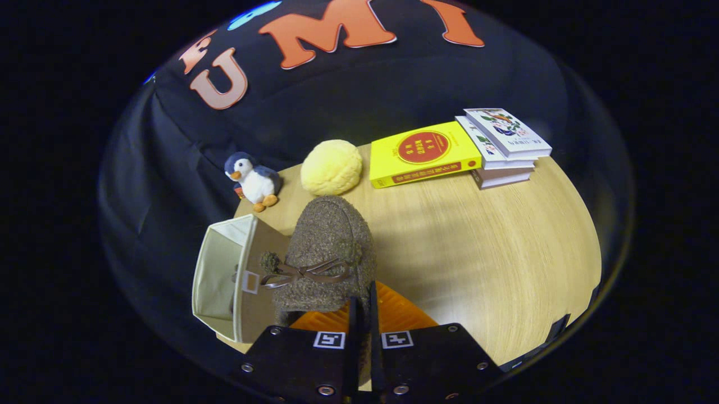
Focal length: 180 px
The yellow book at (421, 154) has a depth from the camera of 39.9 cm.
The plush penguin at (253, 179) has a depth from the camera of 48.6 cm.
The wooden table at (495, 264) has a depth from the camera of 26.1 cm.
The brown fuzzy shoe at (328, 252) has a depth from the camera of 13.7 cm.
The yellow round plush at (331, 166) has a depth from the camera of 40.0 cm.
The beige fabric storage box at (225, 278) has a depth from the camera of 31.7 cm.
